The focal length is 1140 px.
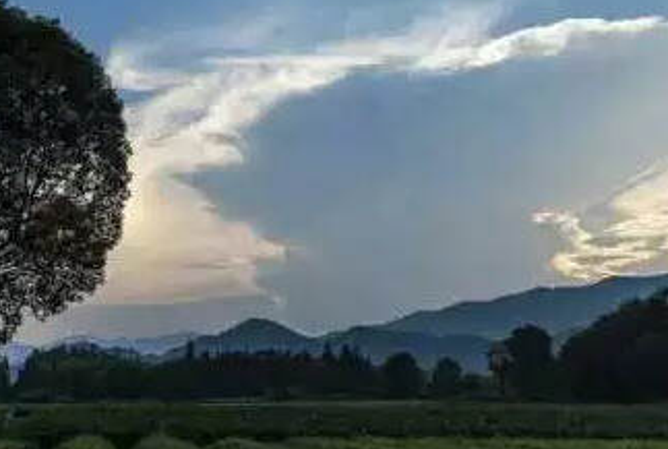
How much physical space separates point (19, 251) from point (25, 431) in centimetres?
1248

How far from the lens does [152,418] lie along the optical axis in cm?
5707

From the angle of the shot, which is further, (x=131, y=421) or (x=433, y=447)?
(x=131, y=421)

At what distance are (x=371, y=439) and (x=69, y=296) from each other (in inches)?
541

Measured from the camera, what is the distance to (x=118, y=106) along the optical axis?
45.5 m

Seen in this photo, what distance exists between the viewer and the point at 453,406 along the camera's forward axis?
72.2 metres

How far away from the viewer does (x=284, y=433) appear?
52522 mm

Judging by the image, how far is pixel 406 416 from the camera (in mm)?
58759

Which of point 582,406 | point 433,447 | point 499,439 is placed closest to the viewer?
point 433,447

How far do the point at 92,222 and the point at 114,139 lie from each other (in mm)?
3498

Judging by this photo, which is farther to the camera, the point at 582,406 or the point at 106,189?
the point at 582,406

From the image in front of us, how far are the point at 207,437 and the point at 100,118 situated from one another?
55.0 feet

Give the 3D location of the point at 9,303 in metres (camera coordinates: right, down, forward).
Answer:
(-12.65, 3.08, 43.72)

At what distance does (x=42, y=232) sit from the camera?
140 ft

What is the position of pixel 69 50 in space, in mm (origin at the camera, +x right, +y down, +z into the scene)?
(-10392, -6814, 43791)

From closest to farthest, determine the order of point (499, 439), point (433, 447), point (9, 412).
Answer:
point (433, 447) → point (499, 439) → point (9, 412)

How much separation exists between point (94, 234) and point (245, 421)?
1543cm

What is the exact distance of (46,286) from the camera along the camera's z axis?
43940 millimetres

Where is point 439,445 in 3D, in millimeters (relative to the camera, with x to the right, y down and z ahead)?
(3692, 7839, 41563)

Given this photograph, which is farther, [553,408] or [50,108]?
[553,408]

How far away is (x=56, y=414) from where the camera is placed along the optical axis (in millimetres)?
58920

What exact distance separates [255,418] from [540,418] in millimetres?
14323

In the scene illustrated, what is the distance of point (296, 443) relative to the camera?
46.9 meters
